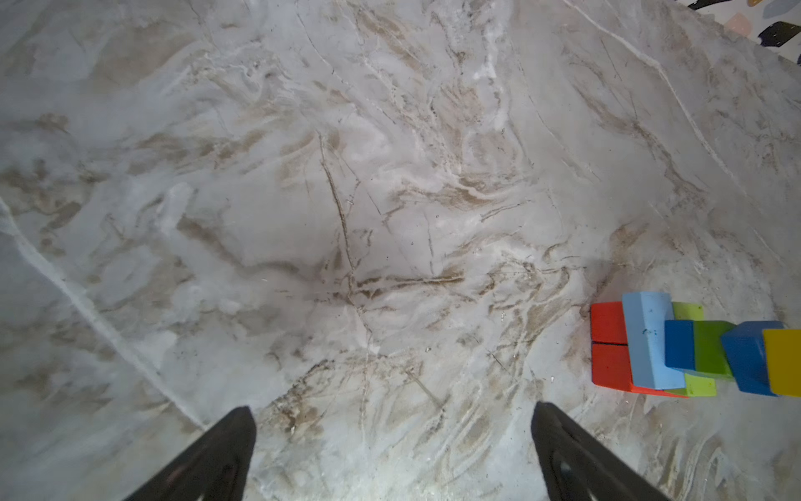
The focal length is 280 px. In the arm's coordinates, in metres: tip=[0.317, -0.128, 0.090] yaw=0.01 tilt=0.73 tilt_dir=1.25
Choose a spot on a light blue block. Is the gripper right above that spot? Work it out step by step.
Light blue block: pixel (646, 307)
Spot straight below the gripper: (353, 383)
Gap right in the picture ≈ 0.194 m
Gap up in the picture ≈ 0.044 m
Picture right, in the arm's axes = (cos(yaw), sin(yaw)) = (cos(0.01), sin(0.01)) = (1.000, 0.010)
Picture up, in the arm's axes = (-sin(yaw), cos(yaw)) = (-0.010, 1.000)
Move = gap right * picture right + gap up * picture up = 0.194 * (1.000, 0.010) + 0.044 * (-0.010, 1.000) = (0.194, 0.046) m
Target = tip + move = (0.317, -0.128) + (0.194, 0.046) = (0.511, -0.082) m
Length of the move = sqrt(0.194^2 + 0.046^2) = 0.199 m
Lined up (within 0.02 m)? 0.199 >= 0.02, so no
